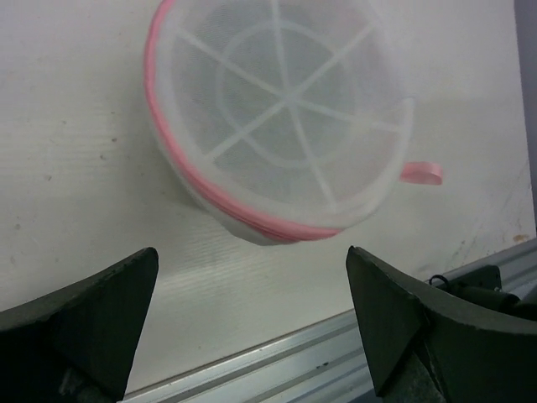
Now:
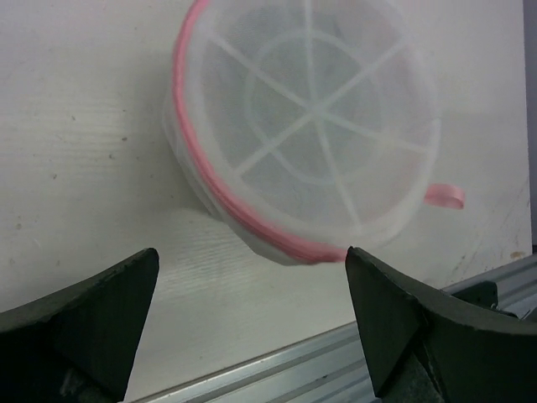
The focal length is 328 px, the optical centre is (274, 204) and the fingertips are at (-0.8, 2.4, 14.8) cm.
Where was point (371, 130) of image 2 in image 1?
[344, 113]
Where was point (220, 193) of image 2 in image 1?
[192, 178]
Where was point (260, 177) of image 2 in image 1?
[232, 162]
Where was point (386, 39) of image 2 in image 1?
[354, 25]
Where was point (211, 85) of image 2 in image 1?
[182, 78]
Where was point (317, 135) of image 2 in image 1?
[291, 121]
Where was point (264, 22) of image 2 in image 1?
[232, 16]
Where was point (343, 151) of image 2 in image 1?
[317, 135]
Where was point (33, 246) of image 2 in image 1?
[32, 245]
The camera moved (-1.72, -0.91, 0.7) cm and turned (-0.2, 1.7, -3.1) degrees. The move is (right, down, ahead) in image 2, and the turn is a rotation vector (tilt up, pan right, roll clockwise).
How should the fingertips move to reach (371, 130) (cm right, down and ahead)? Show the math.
Same point in image 1: (344, 113)
Lens distortion: small
Corrected for the turn = (344, 113) rotated by (0.2, -1.7, 3.1) degrees = (339, 116)
Shift in x = 339 − 371 = -32 px
Pixels from centre = 339 − 274 = 65 px
Depth = (focal length × move right − pixels from centre × move ahead) ÷ shift = (328 × (-1.72) − 65 × 0.7) ÷ (-32) = (-564.16 − 45.5) ÷ (-32) = -609.66 ÷ (-32) = 19.1 cm
Right of the camera = (x − centre x) × depth ÷ focal length = (371 − 274) × 19.1 ÷ 328 = 5.6 cm
Down from the camera = (y − centre y) × depth ÷ focal length = (130 − 204) × 19.1 ÷ 328 = -4.3 cm
From the fingertips = (right, down, depth) − fingertips = (5.6, -4.3, 19.1) − (-0.8, 2.4, 14.8) = (6.4, -6.7, 4.3) cm
Is that point where the fingertips would close? no
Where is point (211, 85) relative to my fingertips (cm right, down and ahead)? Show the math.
Same point in image 1: (182, 78)
Lens distortion: small
Corrected for the turn = (182, 78) rotated by (0.2, -1.7, 3.1) degrees = (178, 70)
Shift in x = 178 − 211 = -33 px
Pixels from centre = 178 − 274 = -96 px
Depth = (focal length × move right − pixels from centre × move ahead) ÷ shift = (328 × (-1.72) − (-96) × 0.7) ÷ (-33) = (-564.16 − (-67.2)) ÷ (-33) = -496.96 ÷ (-33) = 15.1 cm
Right of the camera = (x − centre x) × depth ÷ focal length = (211 − 274) × 15.1 ÷ 328 = -2.9 cm
Down from the camera = (y − centre y) × depth ÷ focal length = (85 − 204) × 15.1 ÷ 328 = -5.5 cm
From the fingertips = (right, down, depth) − fingertips = (-2.9, -5.5, 15.1) − (-0.8, 2.4, 14.8) = (-2.1, -7.9, 0.3) cm
Is that point where the fingertips would close? no
